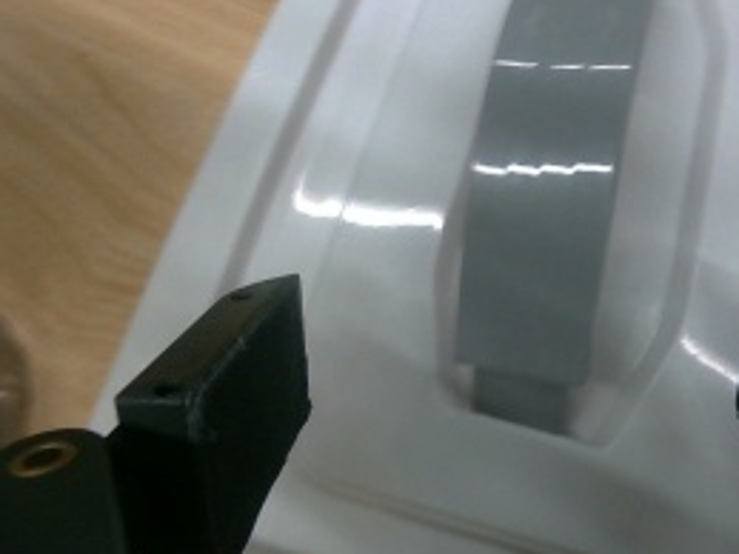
Input: Determine the distance from point (446, 295) to the white lid at (597, 418). No need to be exact. Use a full sentence.
Output: In the real scene, point (446, 295) and the white lid at (597, 418) are separated by 4 cm, point to point.
Input: which one is more distant point (651, 207) or the grey handle strip at (554, 172)
Use a full sentence.
Output: Of point (651, 207) and the grey handle strip at (554, 172), the more distant from the viewpoint is point (651, 207).
Input: Depth check: which is nearer the camera, the white lid at (597, 418) or point (389, 241)? Use a full sentence.
Output: Depth-wise, of the white lid at (597, 418) and point (389, 241), the nearer is the white lid at (597, 418).
Input: Which is closer to the camera if you compare point (609, 144) and point (472, 121)? Use a full sentence.
Output: From the camera's viewpoint, the closer of point (609, 144) and point (472, 121) is point (609, 144).
Input: Say the depth of point (612, 78). No need to be exact. Use a full sentence.
Output: The depth of point (612, 78) is 10 cm.
